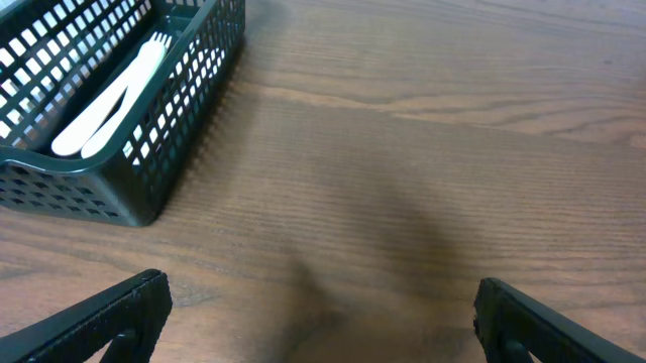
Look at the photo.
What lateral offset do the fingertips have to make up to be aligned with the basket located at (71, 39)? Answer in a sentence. Taken left-right from the claw, the basket located at (71, 39) is located 20.8 centimeters left.
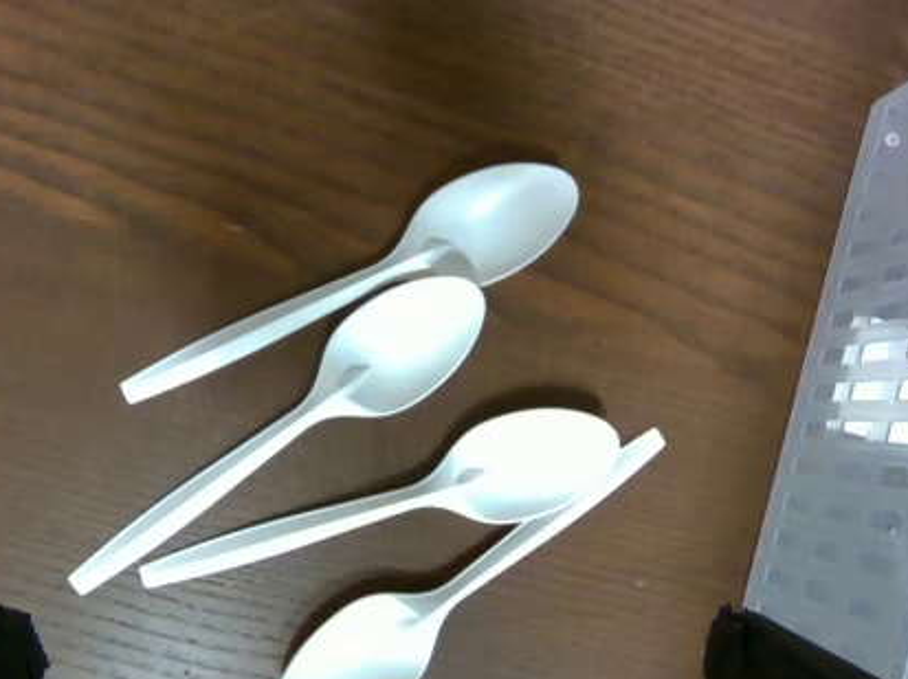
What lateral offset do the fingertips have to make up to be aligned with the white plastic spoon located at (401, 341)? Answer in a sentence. Taken left-right from the claw, the white plastic spoon located at (401, 341) is located 1.3 centimeters right.
